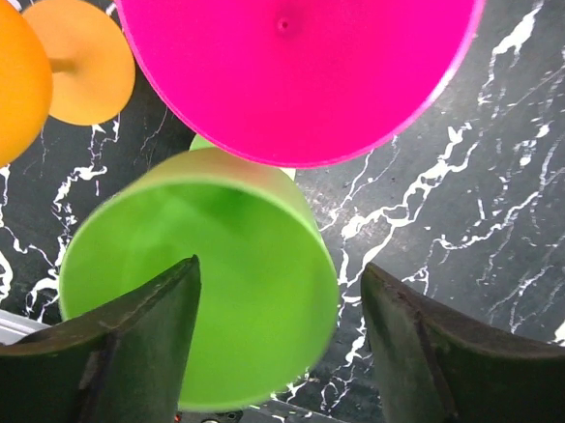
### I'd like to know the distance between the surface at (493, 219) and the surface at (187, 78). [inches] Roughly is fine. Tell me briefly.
distance from the surface at (493, 219) to the surface at (187, 78) is roughly 10 inches

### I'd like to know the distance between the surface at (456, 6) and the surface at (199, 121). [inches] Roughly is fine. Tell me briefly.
distance from the surface at (456, 6) to the surface at (199, 121) is roughly 3 inches

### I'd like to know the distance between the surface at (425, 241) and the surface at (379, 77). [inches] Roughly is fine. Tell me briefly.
distance from the surface at (425, 241) to the surface at (379, 77) is roughly 8 inches

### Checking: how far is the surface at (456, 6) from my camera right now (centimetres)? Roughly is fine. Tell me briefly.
From the lens, the surface at (456, 6) is about 9 centimetres away.

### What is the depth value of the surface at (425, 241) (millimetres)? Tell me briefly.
From the viewpoint of this photo, the surface at (425, 241) is 291 millimetres away.

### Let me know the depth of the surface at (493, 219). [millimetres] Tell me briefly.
The surface at (493, 219) has a depth from the camera of 285 millimetres.

